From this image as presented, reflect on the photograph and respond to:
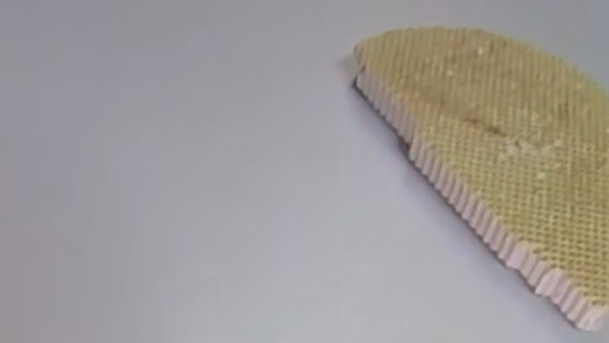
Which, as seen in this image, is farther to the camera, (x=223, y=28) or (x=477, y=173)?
(x=223, y=28)

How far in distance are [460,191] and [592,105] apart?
0.124 feet

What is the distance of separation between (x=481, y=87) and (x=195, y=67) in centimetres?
32.5

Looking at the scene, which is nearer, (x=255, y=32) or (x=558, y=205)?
(x=558, y=205)

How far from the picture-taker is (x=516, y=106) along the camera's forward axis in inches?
6.93

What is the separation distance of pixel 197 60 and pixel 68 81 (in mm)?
75

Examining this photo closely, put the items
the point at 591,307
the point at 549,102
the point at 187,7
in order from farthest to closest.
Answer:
the point at 187,7 > the point at 549,102 > the point at 591,307

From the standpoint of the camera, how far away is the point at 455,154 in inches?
6.60

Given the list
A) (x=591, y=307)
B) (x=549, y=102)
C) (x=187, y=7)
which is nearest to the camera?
(x=591, y=307)

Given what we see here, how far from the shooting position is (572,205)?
0.161 meters

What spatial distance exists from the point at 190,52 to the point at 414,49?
308 mm

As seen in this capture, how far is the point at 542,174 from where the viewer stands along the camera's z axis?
0.165 m

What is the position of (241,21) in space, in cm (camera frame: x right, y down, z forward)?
(-3.5, -8.3, 46.2)

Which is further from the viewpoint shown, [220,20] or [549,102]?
[220,20]

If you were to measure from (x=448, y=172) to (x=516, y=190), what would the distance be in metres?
0.014

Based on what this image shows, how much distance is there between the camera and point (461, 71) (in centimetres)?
18.1

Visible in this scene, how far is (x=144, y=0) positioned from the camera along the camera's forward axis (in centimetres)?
45.0

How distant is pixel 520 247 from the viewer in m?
0.157

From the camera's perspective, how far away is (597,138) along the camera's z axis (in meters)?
0.172

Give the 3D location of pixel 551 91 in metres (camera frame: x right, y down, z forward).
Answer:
(0.053, -0.017, 0.179)

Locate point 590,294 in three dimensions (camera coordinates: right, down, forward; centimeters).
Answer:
(5.3, 2.3, 15.0)

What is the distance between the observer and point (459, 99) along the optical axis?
6.91 inches
